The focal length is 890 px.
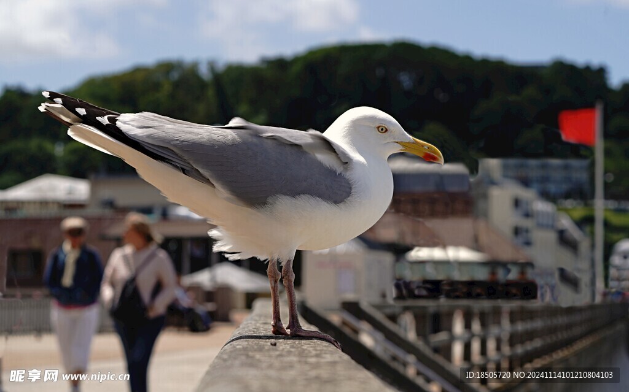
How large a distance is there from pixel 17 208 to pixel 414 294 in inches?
1744

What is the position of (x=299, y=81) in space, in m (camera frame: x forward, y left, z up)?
(9.52, 0.16, 1.23)

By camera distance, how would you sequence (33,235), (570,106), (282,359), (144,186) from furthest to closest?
1. (144,186)
2. (33,235)
3. (570,106)
4. (282,359)

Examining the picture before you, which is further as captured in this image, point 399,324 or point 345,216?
point 399,324

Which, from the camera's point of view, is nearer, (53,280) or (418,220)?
(418,220)

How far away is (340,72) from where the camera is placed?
8078 mm

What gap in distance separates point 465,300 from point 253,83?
6260 millimetres

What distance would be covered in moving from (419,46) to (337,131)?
6.63 meters

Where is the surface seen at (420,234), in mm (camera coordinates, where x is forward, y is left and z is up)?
(5129, -609, -219)

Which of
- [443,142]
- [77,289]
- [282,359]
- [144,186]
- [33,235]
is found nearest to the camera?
[282,359]

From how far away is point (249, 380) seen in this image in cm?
190

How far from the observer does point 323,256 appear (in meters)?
31.0

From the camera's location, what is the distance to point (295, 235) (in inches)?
125

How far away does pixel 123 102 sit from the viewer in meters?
26.5

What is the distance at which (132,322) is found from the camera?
7.13m

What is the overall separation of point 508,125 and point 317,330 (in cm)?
286

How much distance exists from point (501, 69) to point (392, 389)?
5442 millimetres

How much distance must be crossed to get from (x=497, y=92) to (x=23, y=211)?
44028 mm

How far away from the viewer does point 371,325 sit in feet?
22.5

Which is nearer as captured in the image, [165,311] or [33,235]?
[165,311]

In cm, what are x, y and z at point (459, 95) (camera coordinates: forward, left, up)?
(759, -124, 86)

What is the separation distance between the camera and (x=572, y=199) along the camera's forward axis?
9.08 metres

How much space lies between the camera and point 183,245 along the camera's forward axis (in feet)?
145
